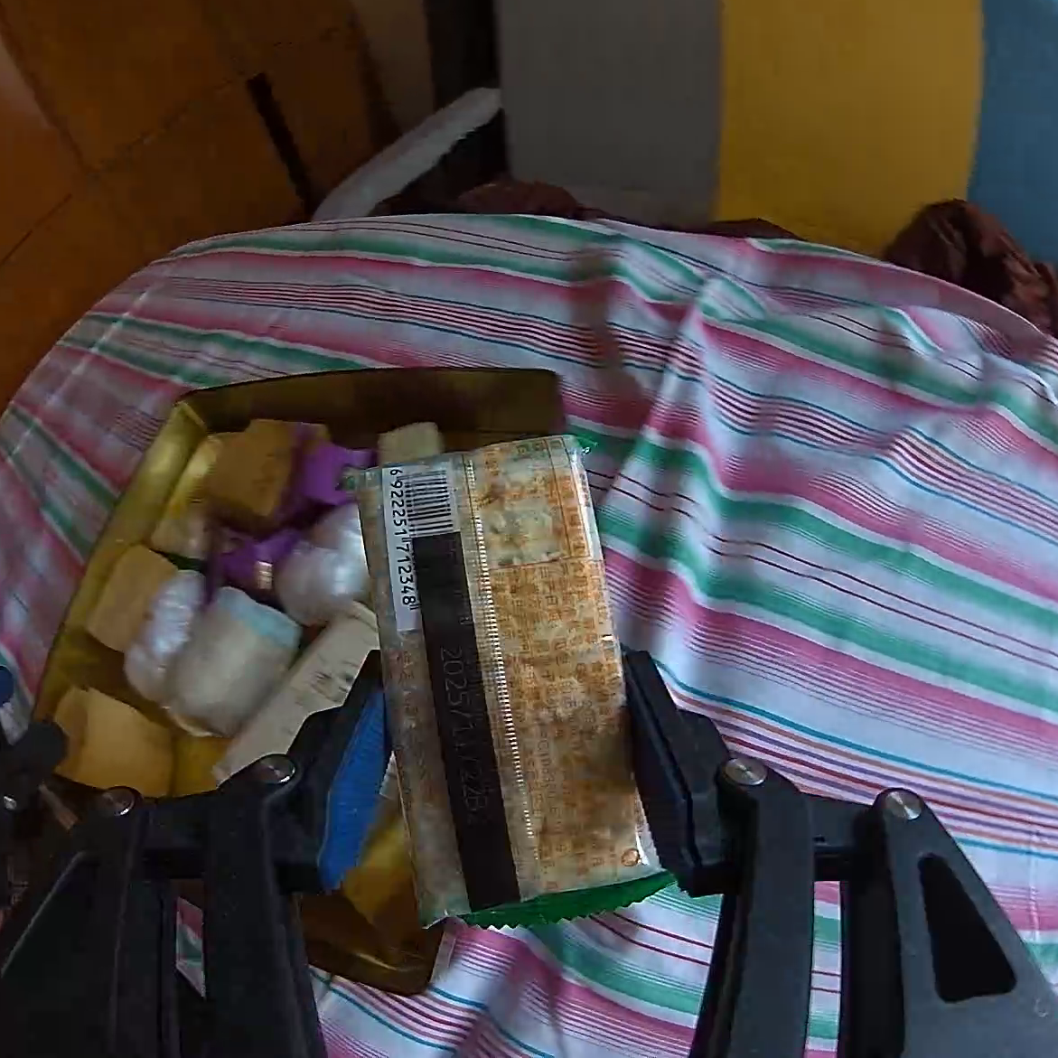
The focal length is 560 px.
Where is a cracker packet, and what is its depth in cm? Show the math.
Position in the image: (511, 670)
Edge pixels: (386, 697), (622, 660)
Apparent size = √((622 - 386)² + (697 - 660)²) = 239 px
Real size ≈ 4.8 cm
Depth = focal length · real size / apparent size = 560 · 4.8 / 239 = 11.2 cm
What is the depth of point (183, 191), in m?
0.783
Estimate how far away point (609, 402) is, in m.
0.311
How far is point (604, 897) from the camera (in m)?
0.094
